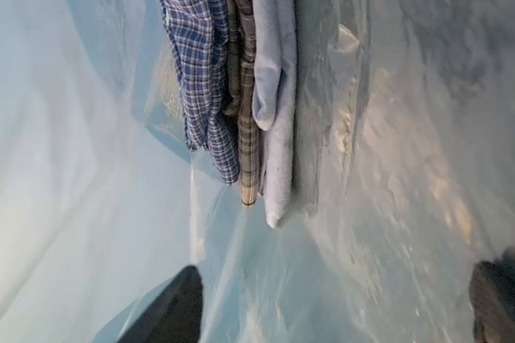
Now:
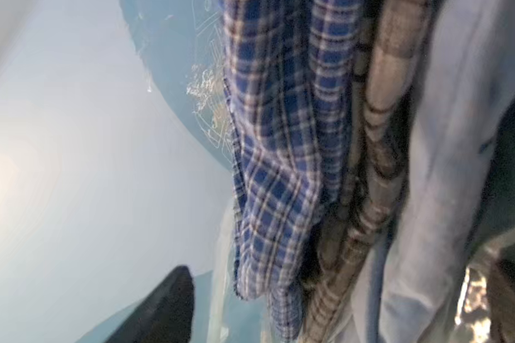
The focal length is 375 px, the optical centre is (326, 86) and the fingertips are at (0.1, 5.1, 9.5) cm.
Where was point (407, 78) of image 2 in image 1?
out of view
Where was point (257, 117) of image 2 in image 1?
out of view
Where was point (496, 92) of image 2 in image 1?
out of view
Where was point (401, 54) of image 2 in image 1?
out of view
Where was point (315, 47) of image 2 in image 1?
out of view
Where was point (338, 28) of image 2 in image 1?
out of view
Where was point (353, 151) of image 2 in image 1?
[228, 4]
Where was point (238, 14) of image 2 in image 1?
out of view
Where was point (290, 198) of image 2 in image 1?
[199, 37]
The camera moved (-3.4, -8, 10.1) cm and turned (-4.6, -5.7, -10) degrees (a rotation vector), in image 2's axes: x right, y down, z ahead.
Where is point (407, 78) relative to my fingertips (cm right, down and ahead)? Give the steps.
Match in image 1: out of view, so can't triangulate
Depth by eye ≈ 9.0 cm
Right of the camera = (x − centre x) × depth / focal length = (407 − 326) × 9.0 / 375 = 1.9 cm
Down from the camera = (y − centre y) × depth / focal length = (78 − 86) × 9.0 / 375 = -0.2 cm
Offset = (right, down, depth) − fingertips = (1.9, -0.2, 9.0) − (0.1, 5.1, 9.5) = (1.8, -5.3, -0.5) cm
Is that point where the fingertips would close? no
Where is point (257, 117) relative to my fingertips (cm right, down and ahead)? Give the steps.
Match in image 1: out of view, so can't triangulate
Depth by eye ≈ 9.0 cm
Right of the camera = (x − centre x) × depth / focal length = (257 − 326) × 9.0 / 375 = -1.7 cm
Down from the camera = (y − centre y) × depth / focal length = (117 − 86) × 9.0 / 375 = 0.7 cm
Offset = (right, down, depth) − fingertips = (-1.7, 0.7, 9.0) − (0.1, 5.1, 9.5) = (-1.8, -4.4, -0.5) cm
Is that point where the fingertips would close? no
